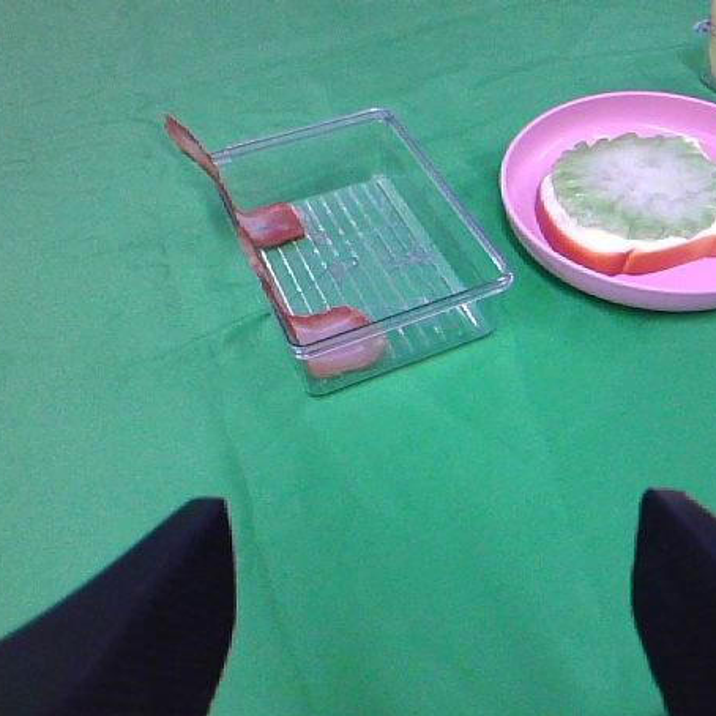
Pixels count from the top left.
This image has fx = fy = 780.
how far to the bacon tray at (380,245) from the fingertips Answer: Approx. 16.4 inches
